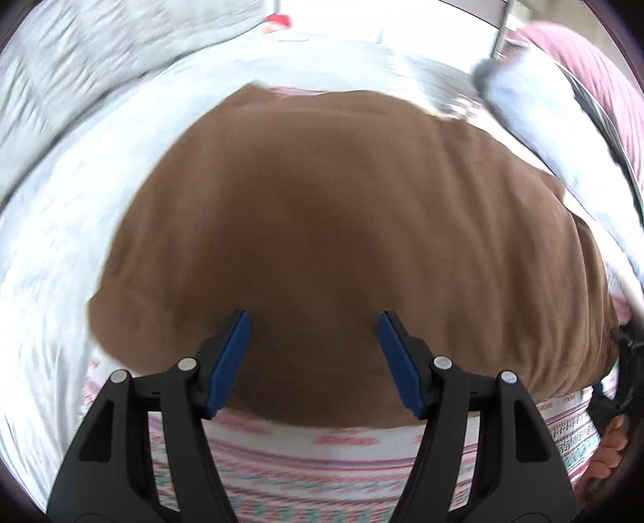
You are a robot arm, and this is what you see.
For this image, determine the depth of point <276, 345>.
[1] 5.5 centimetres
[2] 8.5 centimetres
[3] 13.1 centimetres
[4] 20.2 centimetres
3
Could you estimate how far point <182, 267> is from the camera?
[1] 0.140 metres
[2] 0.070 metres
1
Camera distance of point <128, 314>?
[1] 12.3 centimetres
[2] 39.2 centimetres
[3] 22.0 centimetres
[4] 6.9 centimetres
1
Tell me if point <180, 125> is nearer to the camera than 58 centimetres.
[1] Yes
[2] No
1
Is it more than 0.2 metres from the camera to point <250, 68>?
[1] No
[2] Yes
2
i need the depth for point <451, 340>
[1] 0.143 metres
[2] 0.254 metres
1
